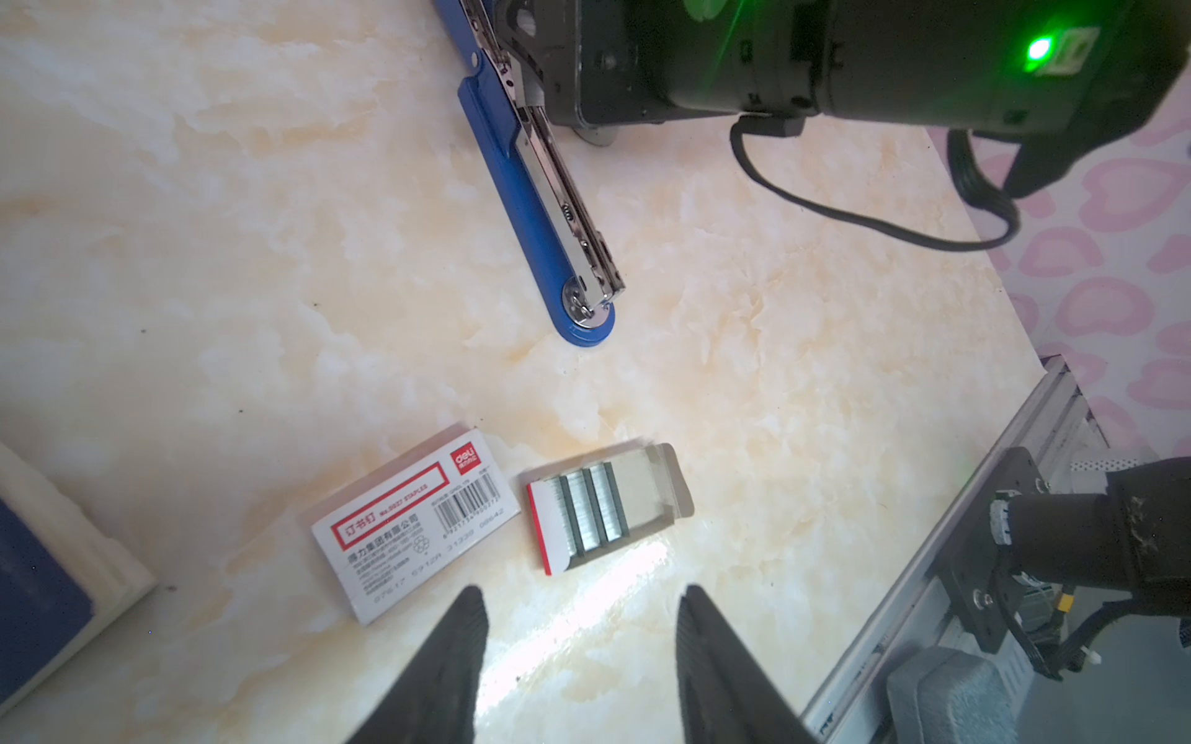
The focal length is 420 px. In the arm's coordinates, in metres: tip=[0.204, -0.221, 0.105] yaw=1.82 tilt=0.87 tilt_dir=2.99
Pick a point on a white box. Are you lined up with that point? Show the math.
White box: at (414, 516)
Spot straight below the gripper: (477, 566)
Offset right in the picture ≈ -0.029 m
Offset up in the picture ≈ 0.020 m
Picture right, in the arm's axes = (cos(yaw), sin(yaw)) = (cos(1.82), sin(1.82)) = (-0.247, 0.969)
Picture up, in the arm's axes = (-sin(yaw), cos(yaw)) = (-0.969, -0.247)
Move = offset right × picture right + offset up × picture up = -0.029 × (-0.247, 0.969) + 0.020 × (-0.969, -0.247) = (-0.012, -0.033) m
New position = tip + move = (0.204, -0.221) + (-0.012, -0.033) = (0.192, -0.254) m
Distance to move = √((-0.012)² + (-0.033)²) = 0.035 m
Lined up (within 0.02 m)? 0.035 ≥ 0.02, so no
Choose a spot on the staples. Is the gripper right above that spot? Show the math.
Staples: at (590, 509)
Spot straight below the gripper: (477, 566)
Offset right in the picture ≈ 0.053 m
Offset up in the picture ≈ 0.022 m
Picture right, in the arm's axes = (cos(yaw), sin(yaw)) = (cos(1.82), sin(1.82)) = (-0.247, 0.969)
Picture up, in the arm's axes = (-sin(yaw), cos(yaw)) = (-0.969, -0.247)
Move = offset right × picture right + offset up × picture up = 0.053 × (-0.247, 0.969) + 0.022 × (-0.969, -0.247) = (-0.034, 0.046) m
New position = tip + move = (0.204, -0.221) + (-0.034, 0.046) = (0.170, -0.175) m
Distance to move = √((-0.034)² + 0.046²) = 0.057 m
Lined up (within 0.02 m)? 0.057 ≥ 0.02, so no
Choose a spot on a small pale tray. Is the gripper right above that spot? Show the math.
Small pale tray: at (649, 491)
Spot straight below the gripper: (477, 566)
Offset right in the picture ≈ 0.088 m
Offset up in the picture ≈ 0.031 m
Picture right, in the arm's axes = (cos(yaw), sin(yaw)) = (cos(1.82), sin(1.82)) = (-0.247, 0.969)
Picture up, in the arm's axes = (-sin(yaw), cos(yaw)) = (-0.969, -0.247)
Move = offset right × picture right + offset up × picture up = 0.088 × (-0.247, 0.969) + 0.031 × (-0.969, -0.247) = (-0.052, 0.078) m
New position = tip + move = (0.204, -0.221) + (-0.052, 0.078) = (0.152, -0.143) m
Distance to move = √((-0.052)² + 0.078²) = 0.094 m
Lined up (within 0.02 m)? 0.094 ≥ 0.02, so no
